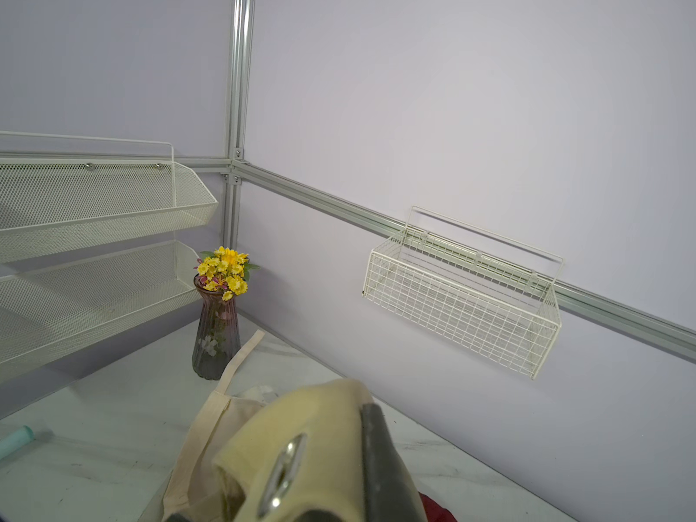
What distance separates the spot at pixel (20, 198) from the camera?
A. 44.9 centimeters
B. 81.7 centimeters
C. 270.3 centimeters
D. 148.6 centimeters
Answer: A. 44.9 centimeters
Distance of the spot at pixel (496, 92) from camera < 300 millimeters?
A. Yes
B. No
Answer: B. No
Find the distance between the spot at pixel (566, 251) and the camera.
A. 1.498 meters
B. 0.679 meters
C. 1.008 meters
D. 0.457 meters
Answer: D. 0.457 meters
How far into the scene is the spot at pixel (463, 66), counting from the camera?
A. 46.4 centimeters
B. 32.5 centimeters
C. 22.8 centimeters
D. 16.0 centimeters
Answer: A. 46.4 centimeters
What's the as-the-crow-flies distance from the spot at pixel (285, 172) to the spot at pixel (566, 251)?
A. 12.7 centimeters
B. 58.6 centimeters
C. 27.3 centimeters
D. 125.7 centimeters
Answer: B. 58.6 centimeters
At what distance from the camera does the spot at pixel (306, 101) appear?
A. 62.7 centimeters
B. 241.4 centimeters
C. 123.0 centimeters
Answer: A. 62.7 centimeters
